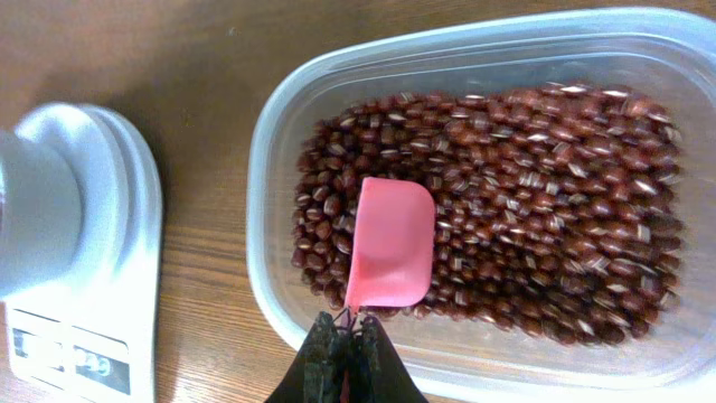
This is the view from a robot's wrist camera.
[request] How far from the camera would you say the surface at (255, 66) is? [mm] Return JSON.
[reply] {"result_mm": 240}
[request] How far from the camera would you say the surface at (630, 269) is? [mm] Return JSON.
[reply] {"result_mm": 121}
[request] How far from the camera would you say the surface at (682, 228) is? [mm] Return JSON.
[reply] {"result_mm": 114}
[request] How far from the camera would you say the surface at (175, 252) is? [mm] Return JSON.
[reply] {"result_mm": 258}
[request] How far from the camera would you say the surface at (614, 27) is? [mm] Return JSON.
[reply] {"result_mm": 101}
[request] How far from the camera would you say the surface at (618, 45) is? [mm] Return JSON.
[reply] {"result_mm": 104}
